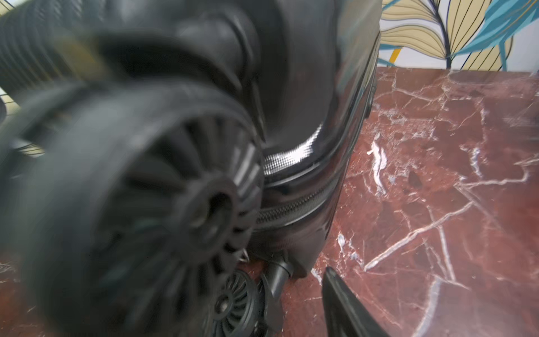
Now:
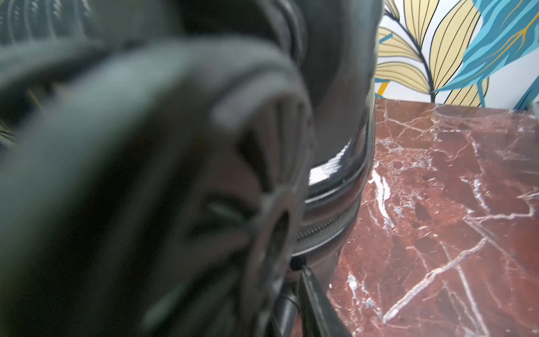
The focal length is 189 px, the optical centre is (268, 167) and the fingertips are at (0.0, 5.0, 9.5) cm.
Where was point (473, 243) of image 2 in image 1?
[459, 206]
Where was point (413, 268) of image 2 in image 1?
[397, 228]
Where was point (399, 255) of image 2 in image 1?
[386, 217]
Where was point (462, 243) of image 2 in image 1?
[447, 207]
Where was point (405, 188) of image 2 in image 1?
[402, 158]
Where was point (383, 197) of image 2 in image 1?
[379, 167]
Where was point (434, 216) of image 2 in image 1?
[425, 183]
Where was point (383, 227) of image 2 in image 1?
[375, 194]
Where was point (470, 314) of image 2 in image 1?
[442, 264]
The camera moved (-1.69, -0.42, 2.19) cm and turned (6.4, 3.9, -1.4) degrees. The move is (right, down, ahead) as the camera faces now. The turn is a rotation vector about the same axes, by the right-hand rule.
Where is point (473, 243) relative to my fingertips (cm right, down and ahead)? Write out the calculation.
Match in image 1: (459, 206)
Lens distortion: small
Without the rotation = (459, 206) rotated by (-6.4, -3.9, 1.4) degrees = (439, 230)
Shift in x = 439 − 473 = -34 px
Pixels from centre = 439 − 268 = 171 px
Depth = (focal length × move right − pixels from centre × move ahead) ÷ shift = (189 × (-1.69) − 171 × 2.19) ÷ (-34) = (-319.41 − 374.49) ÷ (-34) = -693.9 ÷ (-34) = 20.4 cm
Right of the camera ≈ 22.2 cm
Down from the camera ≈ 7.6 cm
From the fingertips = (right, down, depth) − fingertips = (22.2, 7.6, 20.4) − (0.0, 5.0, 9.5) = (22.2, 2.6, 10.9) cm
Between the fingers? no
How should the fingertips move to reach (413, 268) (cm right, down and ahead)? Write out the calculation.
Match in image 1: (397, 228)
Lens distortion: small
Without the rotation = (397, 228) rotated by (-6.4, -3.9, 1.4) degrees = (382, 252)
Shift in x = 382 − 413 = -31 px
Pixels from centre = 382 − 268 = 114 px
Depth = (focal length × move right − pixels from centre × move ahead) ÷ shift = (189 × (-1.69) − 114 × 2.19) ÷ (-31) = (-319.41 − 249.66) ÷ (-31) = -569.07 ÷ (-31) = 18.4 cm
Right of the camera ≈ 14.1 cm
Down from the camera ≈ 9.2 cm
From the fingertips = (right, down, depth) − fingertips = (14.1, 9.2, 18.4) − (0.0, 5.0, 9.5) = (14.1, 4.2, 8.9) cm
Between the fingers? no
